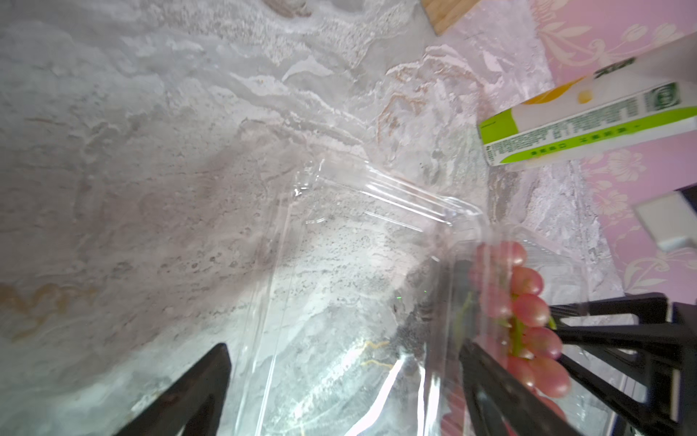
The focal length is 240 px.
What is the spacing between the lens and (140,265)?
111 mm

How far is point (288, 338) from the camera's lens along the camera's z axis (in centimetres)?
14.0

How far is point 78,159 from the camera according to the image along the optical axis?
0.10 metres

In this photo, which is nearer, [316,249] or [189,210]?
[189,210]

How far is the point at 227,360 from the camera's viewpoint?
3.70 inches

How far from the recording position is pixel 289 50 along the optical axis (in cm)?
15.6

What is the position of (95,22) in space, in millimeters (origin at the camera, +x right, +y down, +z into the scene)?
(-114, -82, 111)

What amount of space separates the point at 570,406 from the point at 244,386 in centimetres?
37.4

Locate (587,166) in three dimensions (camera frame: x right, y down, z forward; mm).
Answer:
(417, -77, 421)

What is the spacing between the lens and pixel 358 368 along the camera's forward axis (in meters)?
0.16

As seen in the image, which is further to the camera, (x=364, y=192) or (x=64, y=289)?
(x=364, y=192)

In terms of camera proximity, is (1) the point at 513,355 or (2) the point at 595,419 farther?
(2) the point at 595,419

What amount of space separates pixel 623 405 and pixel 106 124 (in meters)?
0.33

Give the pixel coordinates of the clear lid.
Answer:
[376, 226]

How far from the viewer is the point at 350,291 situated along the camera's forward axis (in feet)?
0.53

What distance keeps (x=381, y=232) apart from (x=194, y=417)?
134 mm

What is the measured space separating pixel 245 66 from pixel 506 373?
17.9 centimetres

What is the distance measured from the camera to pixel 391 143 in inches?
7.47
